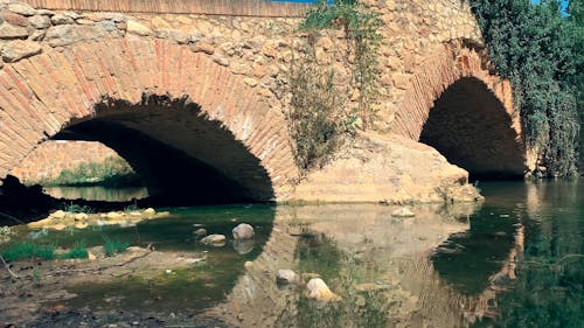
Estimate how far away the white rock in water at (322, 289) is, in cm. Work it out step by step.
Edges: (311, 278), (332, 301)
True size ≈ 17.3 cm
Size in the image = √((332 − 311)² + (301 − 278)²) = 31 px
Focal length ≈ 620 px
Distance = focal length × true size / size in the image = 620 × 17.3 / 31 = 346.0 cm
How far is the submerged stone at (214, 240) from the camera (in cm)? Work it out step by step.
Edges: (199, 240), (226, 240)
True size ≈ 23.2 cm
Size in the image = 226 − 199 = 27 px
Distance = focal length × true size / size in the image = 620 × 23.2 / 27 = 532.7 cm
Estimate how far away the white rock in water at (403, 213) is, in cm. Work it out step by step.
Edges: (391, 213), (414, 213)
True size ≈ 26.4 cm
Size in the image = 414 − 391 = 23 px
Distance = focal length × true size / size in the image = 620 × 26.4 / 23 = 711.7 cm
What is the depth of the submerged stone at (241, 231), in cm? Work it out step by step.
Edges: (231, 231), (254, 231)
True size ≈ 21.2 cm
Size in the image = 254 − 231 = 23 px
Distance = focal length × true size / size in the image = 620 × 21.2 / 23 = 571.5 cm
